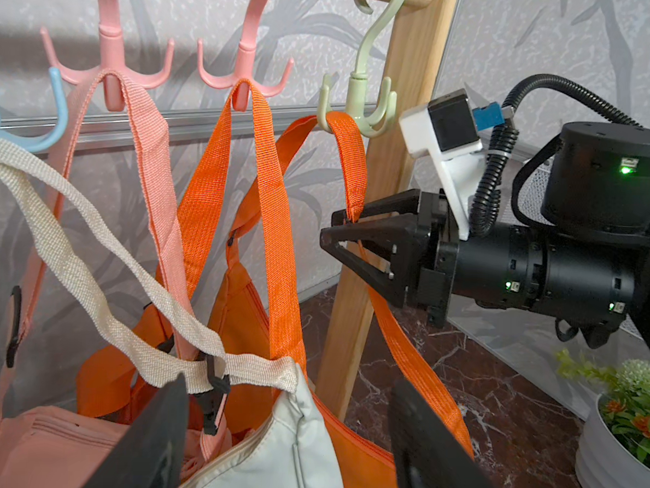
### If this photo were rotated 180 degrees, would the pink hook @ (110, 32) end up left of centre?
No.

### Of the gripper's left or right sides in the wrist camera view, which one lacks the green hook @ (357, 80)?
Left.

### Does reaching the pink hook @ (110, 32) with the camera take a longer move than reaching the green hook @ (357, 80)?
No.

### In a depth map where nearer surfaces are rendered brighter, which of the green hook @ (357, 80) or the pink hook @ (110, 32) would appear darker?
The green hook.

